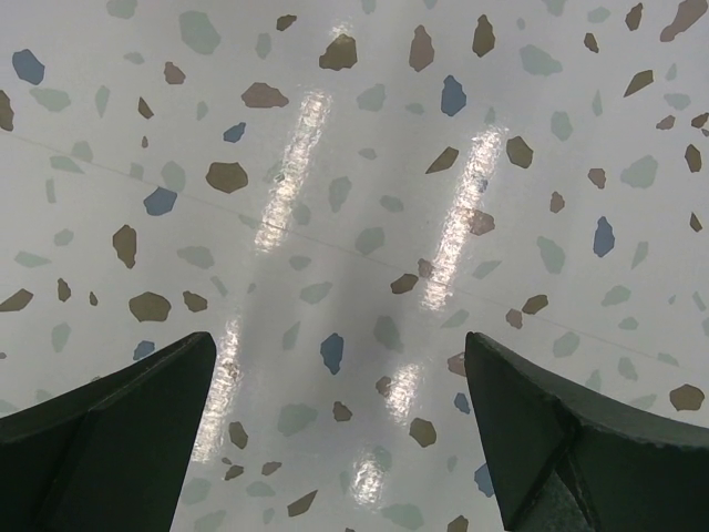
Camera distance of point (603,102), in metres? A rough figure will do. 0.21 metres
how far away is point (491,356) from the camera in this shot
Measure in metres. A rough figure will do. 0.12 metres
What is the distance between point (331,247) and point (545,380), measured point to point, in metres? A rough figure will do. 0.13 metres
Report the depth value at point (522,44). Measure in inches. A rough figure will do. 8 inches
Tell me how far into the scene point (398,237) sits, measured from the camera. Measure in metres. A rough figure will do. 0.21 metres
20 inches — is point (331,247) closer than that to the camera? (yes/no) Yes
